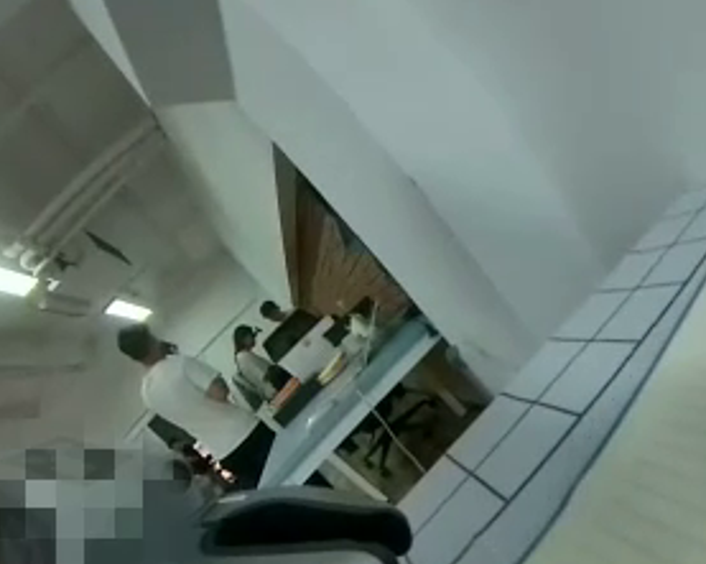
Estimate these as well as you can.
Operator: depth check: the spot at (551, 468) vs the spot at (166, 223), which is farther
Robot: Of the two, the spot at (551, 468) and the spot at (166, 223), the farther is the spot at (166, 223).
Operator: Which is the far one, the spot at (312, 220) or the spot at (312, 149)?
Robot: For the spot at (312, 220) versus the spot at (312, 149), the deeper object is the spot at (312, 220).
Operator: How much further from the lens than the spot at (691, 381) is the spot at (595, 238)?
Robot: With the spot at (691, 381) set to zero depth, the spot at (595, 238) sits at 0.425m.
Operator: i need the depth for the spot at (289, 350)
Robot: In this image, the depth of the spot at (289, 350) is roughly 1.977m.
